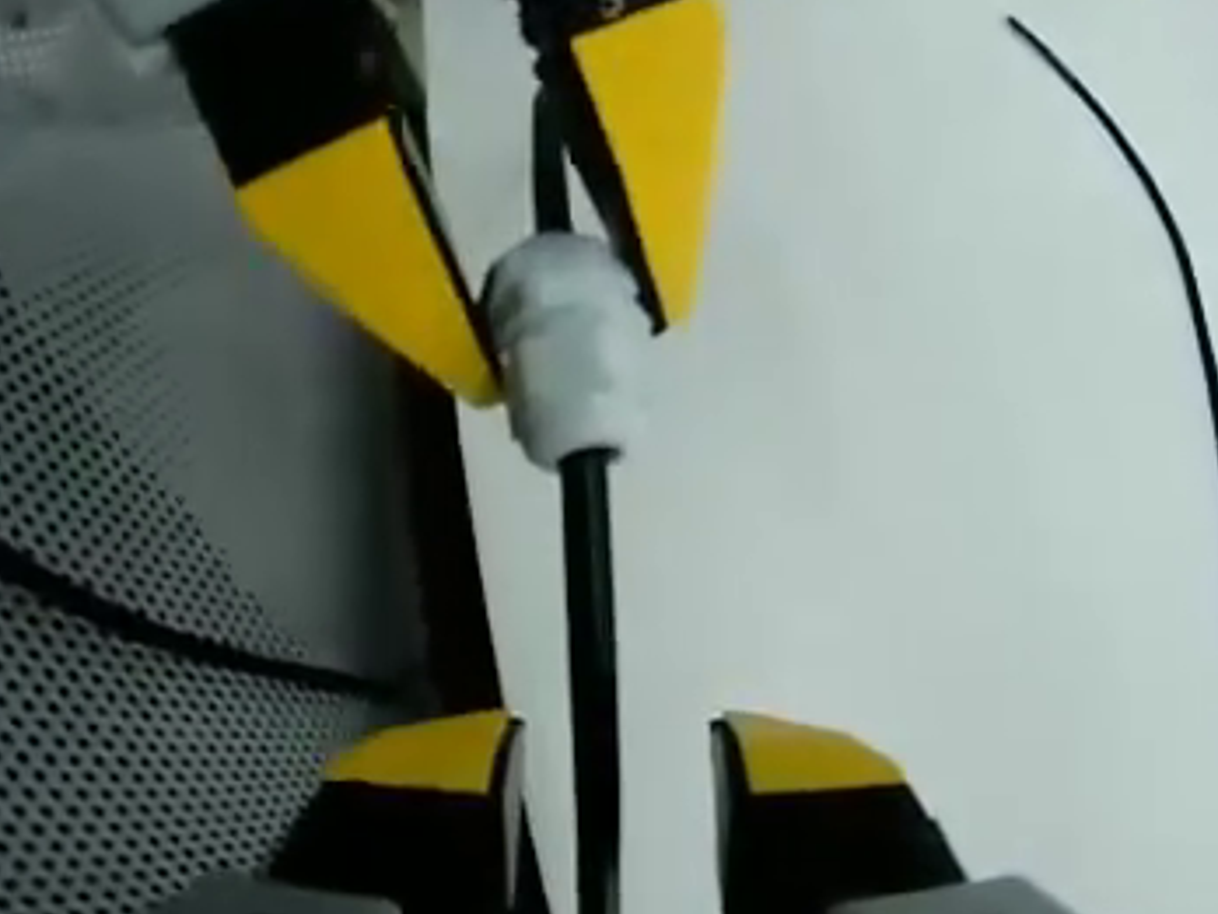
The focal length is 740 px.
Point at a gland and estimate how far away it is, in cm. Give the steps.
Location: (551, 341)
Opposite edges: (547, 232), (595, 451)
Apparent size = √((595 - 547)² + (451 - 232)²) = 224 px
Physical size ≈ 3.3 cm
Distance = focal length · physical size / apparent size = 740 · 3.3 / 224 = 10.9 cm
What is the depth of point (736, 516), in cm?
21.6
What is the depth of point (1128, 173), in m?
0.34
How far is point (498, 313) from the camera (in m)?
0.10
